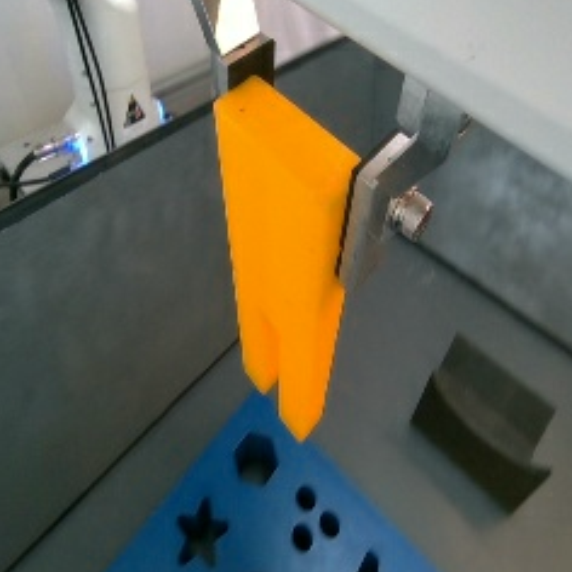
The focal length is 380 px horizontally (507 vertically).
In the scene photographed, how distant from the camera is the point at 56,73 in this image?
31.21 inches

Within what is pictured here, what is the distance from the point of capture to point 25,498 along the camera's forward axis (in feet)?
1.137

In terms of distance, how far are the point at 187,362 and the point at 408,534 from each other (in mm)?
277

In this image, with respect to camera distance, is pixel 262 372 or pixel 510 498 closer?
pixel 262 372

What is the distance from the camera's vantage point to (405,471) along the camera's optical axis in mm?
421

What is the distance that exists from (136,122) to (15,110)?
14.67 inches

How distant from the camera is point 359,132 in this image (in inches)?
25.62

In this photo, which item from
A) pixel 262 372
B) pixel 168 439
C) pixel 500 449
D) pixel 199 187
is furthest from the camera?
pixel 199 187

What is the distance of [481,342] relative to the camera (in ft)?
1.728

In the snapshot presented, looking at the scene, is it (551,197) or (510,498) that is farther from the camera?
(551,197)

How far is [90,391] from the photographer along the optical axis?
0.385 metres

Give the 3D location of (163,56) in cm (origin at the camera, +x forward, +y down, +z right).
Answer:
(95.9, -44.1, -31.4)

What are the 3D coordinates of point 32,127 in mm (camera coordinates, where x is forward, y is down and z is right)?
(783, -254, -539)

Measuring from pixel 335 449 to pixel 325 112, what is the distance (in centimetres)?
38.7

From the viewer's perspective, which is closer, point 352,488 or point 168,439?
point 352,488

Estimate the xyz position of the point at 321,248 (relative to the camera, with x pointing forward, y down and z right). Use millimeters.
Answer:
(118, -9, 11)

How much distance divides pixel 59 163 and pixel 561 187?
77.6 centimetres

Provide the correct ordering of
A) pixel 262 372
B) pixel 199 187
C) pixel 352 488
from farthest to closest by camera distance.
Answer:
pixel 199 187
pixel 352 488
pixel 262 372

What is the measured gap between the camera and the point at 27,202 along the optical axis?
370 mm

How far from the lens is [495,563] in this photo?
1.236ft

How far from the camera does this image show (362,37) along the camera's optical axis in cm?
8.1

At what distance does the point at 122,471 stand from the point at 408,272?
443mm

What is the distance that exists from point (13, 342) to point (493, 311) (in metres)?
0.600
